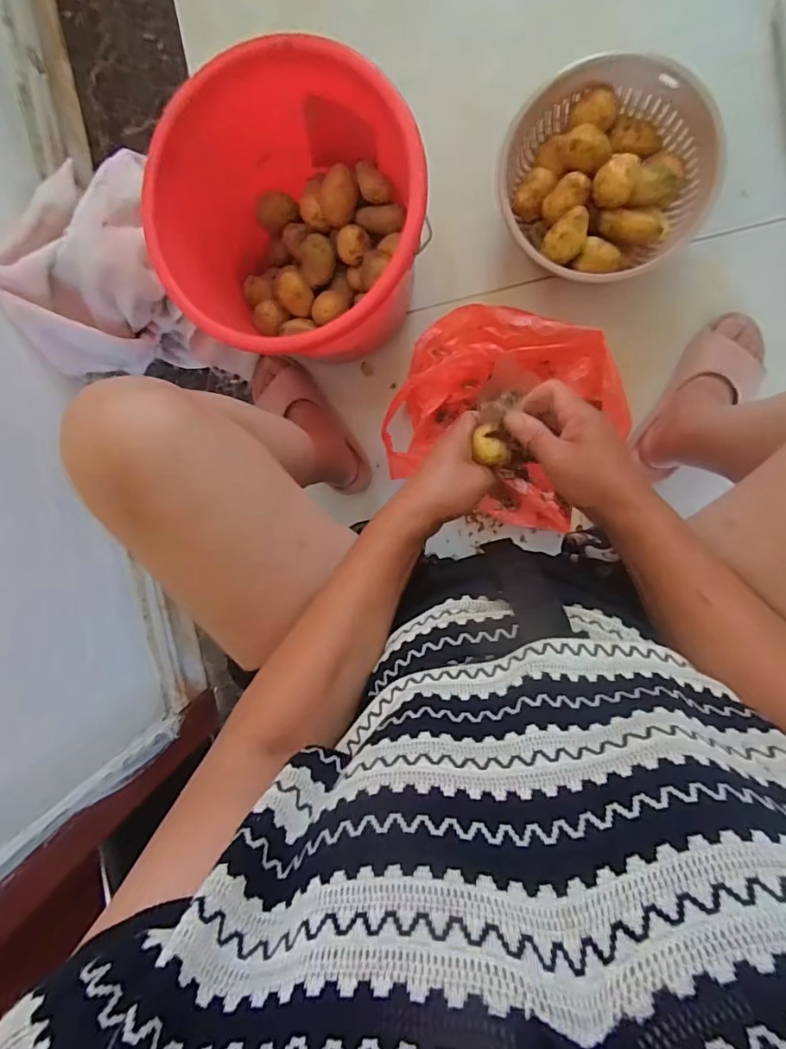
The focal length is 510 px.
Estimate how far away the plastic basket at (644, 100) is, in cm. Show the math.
Edge pixels: (611, 53), (611, 283)
True span ≈ 28.5 cm
Apparent span = 283 - 53 = 230 px
Depth = focal length * true span / apparent span = 510 * 28.5 / 230 = 63.2 cm
